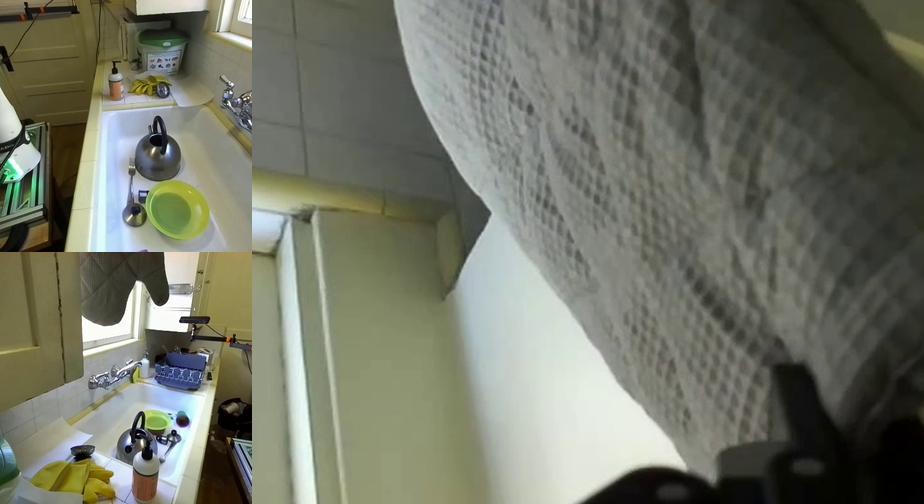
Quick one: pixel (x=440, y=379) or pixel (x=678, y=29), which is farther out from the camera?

pixel (x=440, y=379)

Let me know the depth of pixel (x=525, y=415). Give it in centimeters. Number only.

53.1

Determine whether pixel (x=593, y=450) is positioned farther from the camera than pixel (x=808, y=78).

Yes.

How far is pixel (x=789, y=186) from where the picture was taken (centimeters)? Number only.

15.8

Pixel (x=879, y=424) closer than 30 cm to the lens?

Yes.

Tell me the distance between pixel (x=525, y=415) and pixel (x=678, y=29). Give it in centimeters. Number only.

38.5

